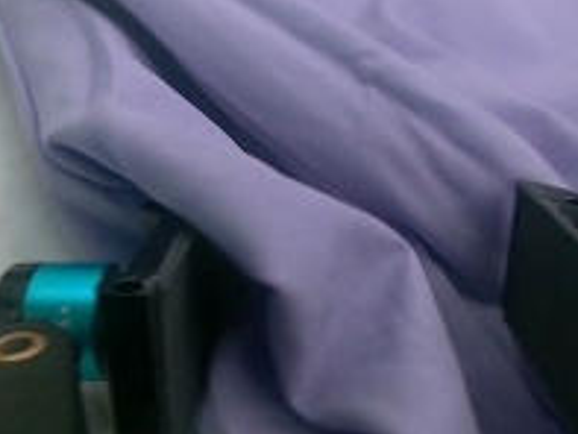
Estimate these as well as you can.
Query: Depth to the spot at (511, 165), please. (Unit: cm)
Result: around 10.9 centimeters
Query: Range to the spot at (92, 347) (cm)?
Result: around 7.4 centimeters
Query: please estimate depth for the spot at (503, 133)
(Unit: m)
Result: around 0.115 meters
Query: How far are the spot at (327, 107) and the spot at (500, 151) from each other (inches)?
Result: around 1.2 inches
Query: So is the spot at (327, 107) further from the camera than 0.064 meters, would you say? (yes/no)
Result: yes
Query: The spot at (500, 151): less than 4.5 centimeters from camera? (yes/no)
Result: no
